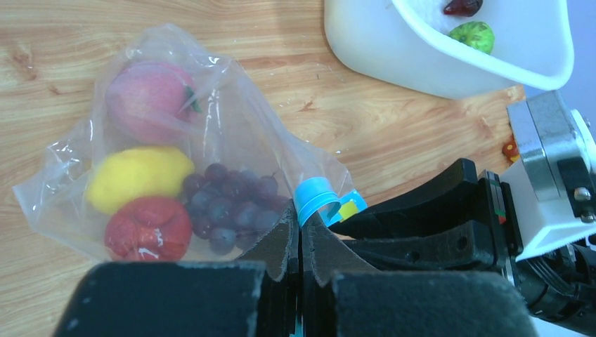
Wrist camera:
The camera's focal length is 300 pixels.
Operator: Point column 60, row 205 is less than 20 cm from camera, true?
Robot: No
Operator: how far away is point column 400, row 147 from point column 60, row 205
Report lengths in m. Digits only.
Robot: 0.407
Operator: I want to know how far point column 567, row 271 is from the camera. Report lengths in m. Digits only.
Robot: 0.183
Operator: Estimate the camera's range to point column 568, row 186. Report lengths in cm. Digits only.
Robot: 13.1
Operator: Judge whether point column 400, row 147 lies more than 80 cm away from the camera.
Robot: No
